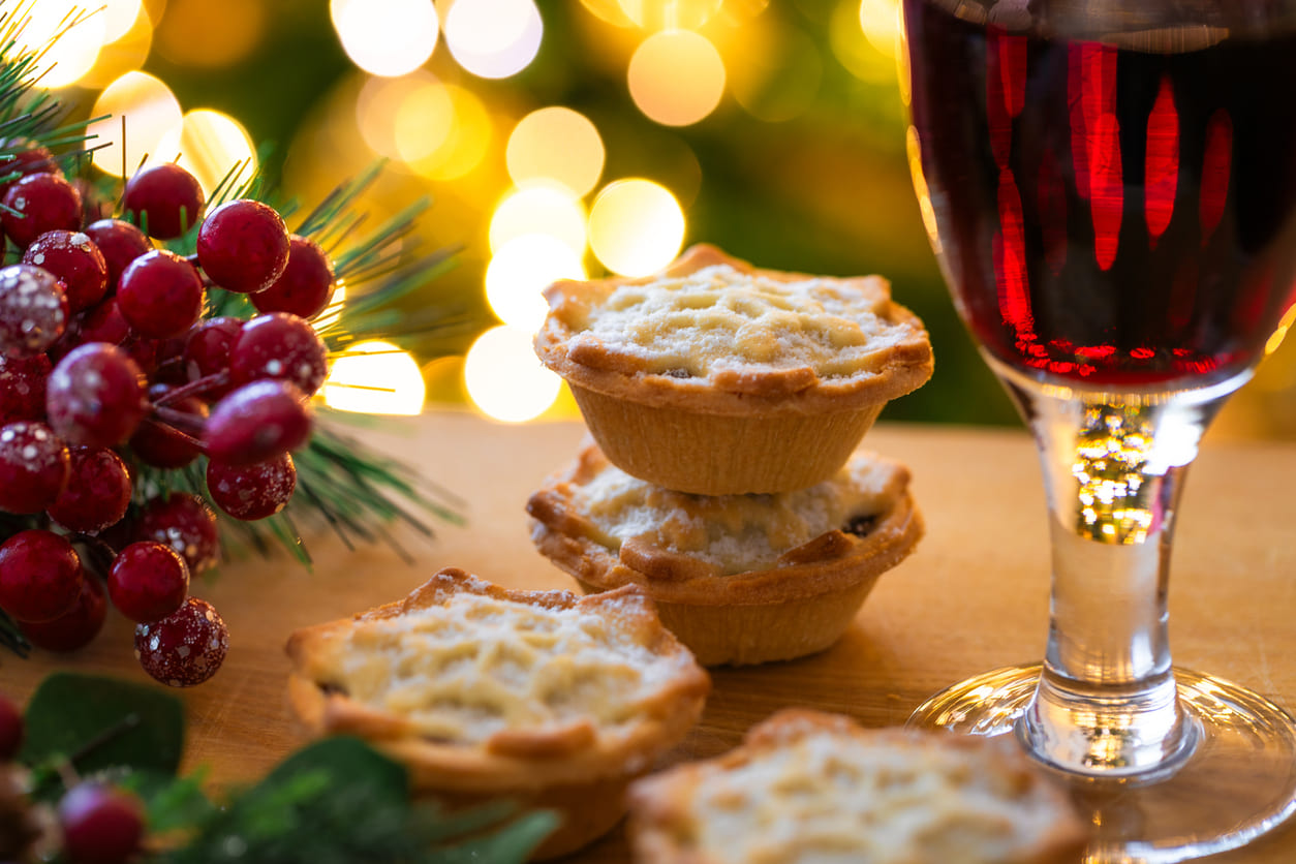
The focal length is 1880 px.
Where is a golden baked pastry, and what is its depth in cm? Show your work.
Location: (730, 369)
Opposite edges: (544, 362), (928, 373)
Apparent span = √((928 - 544)² + (373 - 362)²) = 384 px
Real span ≈ 6.8 cm
Depth = focal length × real span / apparent span = 1880 × 6.8 / 384 = 33.3 cm
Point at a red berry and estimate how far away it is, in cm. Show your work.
Location: (96, 397)
Opposite edges: (83, 445), (109, 345)
Apparent span = √((109 - 83)² + (445 - 345)²) = 103 px
Real span ≈ 1.5 cm
Depth = focal length × real span / apparent span = 1880 × 1.5 / 103 = 27.4 cm
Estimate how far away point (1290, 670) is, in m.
0.344
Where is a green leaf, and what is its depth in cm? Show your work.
Location: (102, 726)
Opposite edges: (26, 717), (183, 734)
Apparent span = √((183 - 26)² + (734 - 717)²) = 158 px
Real span ≈ 2.3 cm
Depth = focal length × real span / apparent span = 1880 × 2.3 / 158 = 27.4 cm
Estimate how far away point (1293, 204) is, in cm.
27.4
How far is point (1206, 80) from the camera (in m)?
0.268
